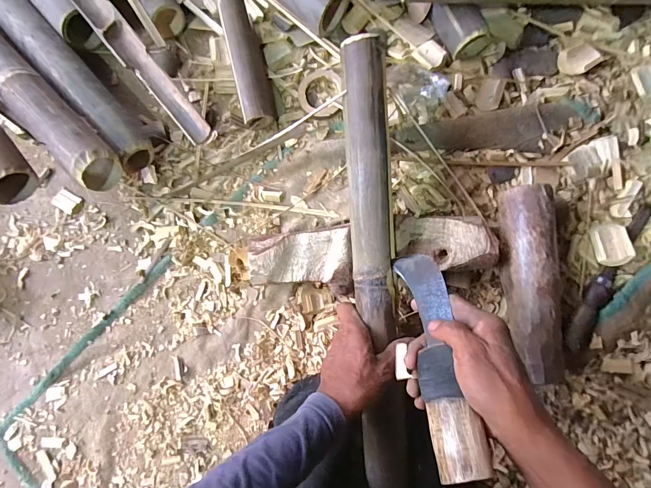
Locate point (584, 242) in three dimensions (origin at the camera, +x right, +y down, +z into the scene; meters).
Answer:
(0.359, -0.002, 0.516)

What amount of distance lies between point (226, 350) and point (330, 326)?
160mm

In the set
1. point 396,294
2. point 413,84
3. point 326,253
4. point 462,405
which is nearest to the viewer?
point 462,405

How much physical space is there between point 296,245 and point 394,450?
0.946ft

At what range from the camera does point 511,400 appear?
290mm

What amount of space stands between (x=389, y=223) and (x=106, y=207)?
17.52 inches

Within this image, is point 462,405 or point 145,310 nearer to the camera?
point 462,405

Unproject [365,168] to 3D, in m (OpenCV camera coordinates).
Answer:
(0.049, -0.093, 0.448)

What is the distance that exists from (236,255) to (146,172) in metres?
0.20

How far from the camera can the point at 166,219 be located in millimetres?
554

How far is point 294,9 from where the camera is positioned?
550 mm

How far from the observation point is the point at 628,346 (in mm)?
490

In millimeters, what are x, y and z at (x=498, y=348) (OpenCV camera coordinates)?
(146, 89, 310)

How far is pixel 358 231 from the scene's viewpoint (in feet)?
1.49

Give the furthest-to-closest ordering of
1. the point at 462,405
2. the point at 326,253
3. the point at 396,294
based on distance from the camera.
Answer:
the point at 326,253, the point at 396,294, the point at 462,405

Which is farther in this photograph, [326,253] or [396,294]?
[326,253]

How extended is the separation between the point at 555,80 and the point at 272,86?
429mm

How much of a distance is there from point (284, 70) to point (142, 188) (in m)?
0.29

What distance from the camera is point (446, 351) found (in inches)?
13.39

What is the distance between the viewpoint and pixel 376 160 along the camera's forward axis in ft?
1.47

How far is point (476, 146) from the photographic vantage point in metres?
0.54

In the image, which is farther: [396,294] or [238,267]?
[238,267]

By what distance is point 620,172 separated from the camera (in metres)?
0.52
